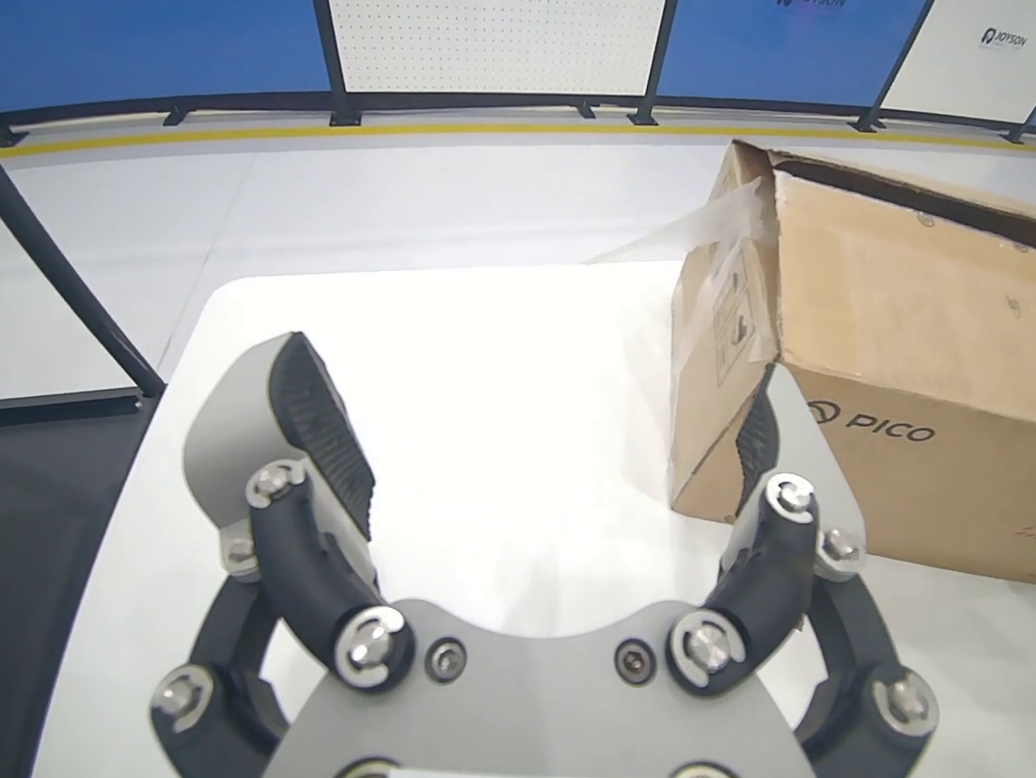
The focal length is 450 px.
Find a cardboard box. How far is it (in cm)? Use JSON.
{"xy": [954, 335], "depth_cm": 20.1}
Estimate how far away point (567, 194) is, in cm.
179.0
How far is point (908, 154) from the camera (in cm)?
235.9
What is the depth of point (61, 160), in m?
1.670
